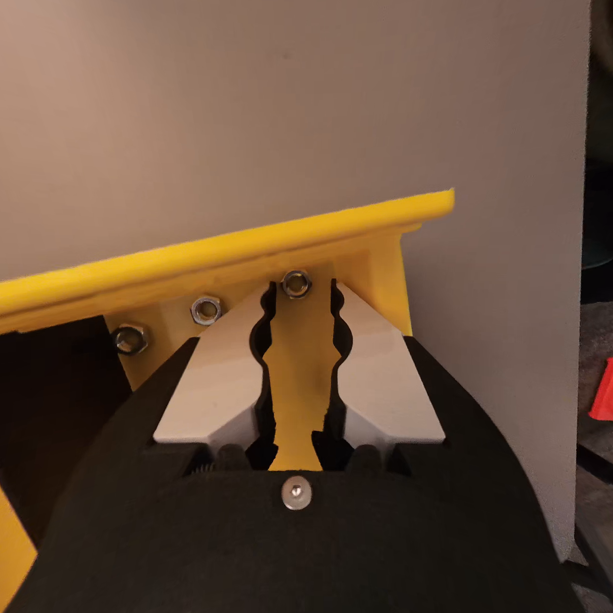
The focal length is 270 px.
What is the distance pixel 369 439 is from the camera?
66 millimetres

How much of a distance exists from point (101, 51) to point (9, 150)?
2.50 inches

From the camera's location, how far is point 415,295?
6.92 inches

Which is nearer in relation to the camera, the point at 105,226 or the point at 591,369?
the point at 105,226

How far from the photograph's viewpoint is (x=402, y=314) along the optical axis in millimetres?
123

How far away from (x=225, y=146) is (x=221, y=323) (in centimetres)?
10.0

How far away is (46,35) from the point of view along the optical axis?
120 millimetres

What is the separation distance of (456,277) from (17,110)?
0.251 m

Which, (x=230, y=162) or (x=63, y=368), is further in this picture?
(x=230, y=162)

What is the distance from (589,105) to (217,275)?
39.8 cm

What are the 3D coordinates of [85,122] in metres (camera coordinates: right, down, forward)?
(-0.106, -0.089, 0.129)

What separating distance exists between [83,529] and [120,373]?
0.114m

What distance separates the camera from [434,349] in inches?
7.29

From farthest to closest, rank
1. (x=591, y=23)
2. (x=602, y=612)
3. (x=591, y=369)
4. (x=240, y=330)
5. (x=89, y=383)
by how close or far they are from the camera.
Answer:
(x=602, y=612) > (x=591, y=369) > (x=591, y=23) > (x=89, y=383) > (x=240, y=330)

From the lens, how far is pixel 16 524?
154 mm

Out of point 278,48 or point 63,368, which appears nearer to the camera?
point 63,368

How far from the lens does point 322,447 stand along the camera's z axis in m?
0.180

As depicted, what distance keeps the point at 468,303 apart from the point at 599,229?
0.990 feet

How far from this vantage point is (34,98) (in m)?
0.124

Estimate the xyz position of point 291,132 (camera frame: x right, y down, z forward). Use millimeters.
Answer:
(-8, -94, 145)

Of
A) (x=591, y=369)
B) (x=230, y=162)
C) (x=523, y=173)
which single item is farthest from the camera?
(x=591, y=369)

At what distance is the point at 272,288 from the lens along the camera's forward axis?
12.6cm

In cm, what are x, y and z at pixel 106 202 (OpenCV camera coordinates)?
(-10.2, -5.3, 13.6)
